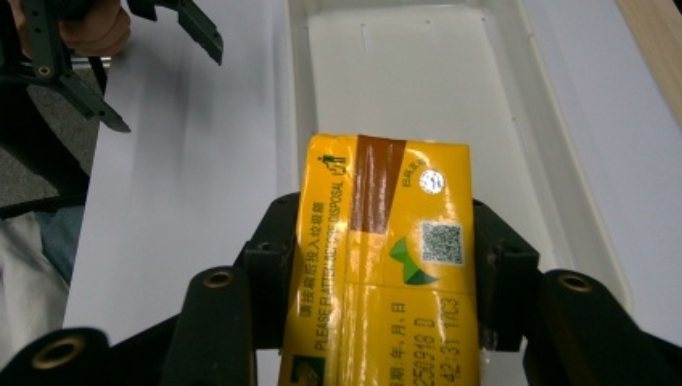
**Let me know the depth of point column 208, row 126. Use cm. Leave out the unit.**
30.3

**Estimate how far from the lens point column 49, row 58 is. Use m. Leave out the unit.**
0.198

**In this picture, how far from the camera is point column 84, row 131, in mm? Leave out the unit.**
1068

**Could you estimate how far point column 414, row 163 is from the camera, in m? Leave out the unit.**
0.087

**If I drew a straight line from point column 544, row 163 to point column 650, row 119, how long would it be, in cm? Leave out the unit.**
12.4

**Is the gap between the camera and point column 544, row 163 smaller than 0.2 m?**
No

